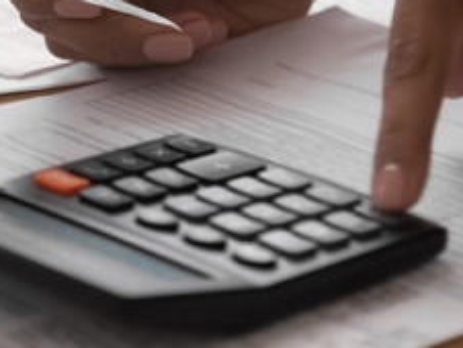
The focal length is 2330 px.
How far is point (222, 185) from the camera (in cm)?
69.4
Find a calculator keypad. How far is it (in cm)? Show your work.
Position in the image: (228, 201)
Edge pixels: (39, 172), (408, 222)
Size in the image = sqrt((408 - 39)^2 + (222 - 172)^2) = 372 px
Physical size ≈ 10.9 cm
Depth = focal length * physical size / size in the image = 2330 * 10.9 / 372 = 68.3 cm
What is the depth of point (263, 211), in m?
0.673
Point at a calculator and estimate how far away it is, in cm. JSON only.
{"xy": [175, 234], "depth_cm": 66.2}
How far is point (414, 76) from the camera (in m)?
0.716
